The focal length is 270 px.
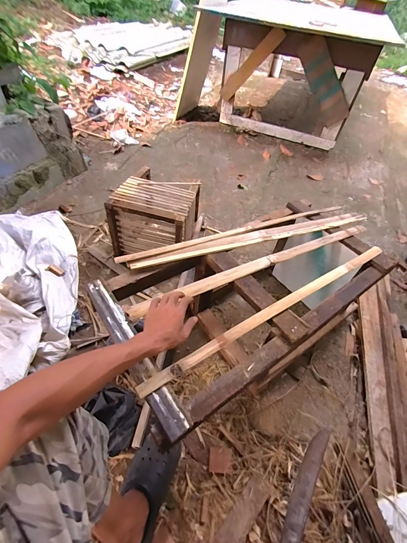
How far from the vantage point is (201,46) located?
6.472ft

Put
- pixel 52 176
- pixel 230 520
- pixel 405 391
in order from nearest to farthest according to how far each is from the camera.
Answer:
pixel 230 520 < pixel 405 391 < pixel 52 176

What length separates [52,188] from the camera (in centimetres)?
154.7

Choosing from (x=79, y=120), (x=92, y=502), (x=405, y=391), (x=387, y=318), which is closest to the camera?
(x=92, y=502)

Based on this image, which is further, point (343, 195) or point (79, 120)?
point (79, 120)

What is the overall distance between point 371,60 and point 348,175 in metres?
0.675

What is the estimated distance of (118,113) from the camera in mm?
2157

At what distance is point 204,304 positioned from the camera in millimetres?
1063

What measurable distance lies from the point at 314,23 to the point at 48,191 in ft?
5.943

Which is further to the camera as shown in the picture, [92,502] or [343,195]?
[343,195]

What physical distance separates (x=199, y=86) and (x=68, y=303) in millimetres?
2124

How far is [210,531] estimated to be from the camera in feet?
2.252

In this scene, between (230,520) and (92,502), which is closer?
(92,502)

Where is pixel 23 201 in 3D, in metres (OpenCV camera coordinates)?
(-0.939, -0.364, 1.430)

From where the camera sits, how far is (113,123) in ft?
6.932

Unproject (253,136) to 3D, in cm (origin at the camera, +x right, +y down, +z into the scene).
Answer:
(41.7, -111.2, 226.7)

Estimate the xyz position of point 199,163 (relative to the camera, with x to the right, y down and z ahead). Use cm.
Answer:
(-2.8, -76.4, 193.5)

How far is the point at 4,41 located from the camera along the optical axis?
1.347 metres

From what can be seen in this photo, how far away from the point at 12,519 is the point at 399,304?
1447 mm

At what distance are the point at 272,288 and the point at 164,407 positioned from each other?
31.80 inches

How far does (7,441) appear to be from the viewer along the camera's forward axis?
305 millimetres

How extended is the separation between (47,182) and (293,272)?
1.393m

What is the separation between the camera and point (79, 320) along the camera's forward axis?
99.1 cm
